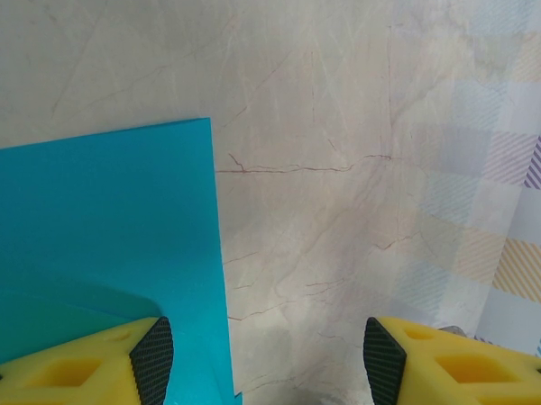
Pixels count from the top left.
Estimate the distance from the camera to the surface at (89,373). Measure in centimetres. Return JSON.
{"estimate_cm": 6.9}

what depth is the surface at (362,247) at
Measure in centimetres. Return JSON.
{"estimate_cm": 17.3}

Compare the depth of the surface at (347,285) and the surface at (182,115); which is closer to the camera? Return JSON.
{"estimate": "surface at (182,115)"}

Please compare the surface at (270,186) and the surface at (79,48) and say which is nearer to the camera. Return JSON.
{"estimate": "surface at (79,48)"}

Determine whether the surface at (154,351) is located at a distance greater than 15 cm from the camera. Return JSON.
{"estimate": false}

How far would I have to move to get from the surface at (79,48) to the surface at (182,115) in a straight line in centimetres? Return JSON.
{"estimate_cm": 2.5}

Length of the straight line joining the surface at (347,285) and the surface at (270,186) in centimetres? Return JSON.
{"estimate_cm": 8.4}

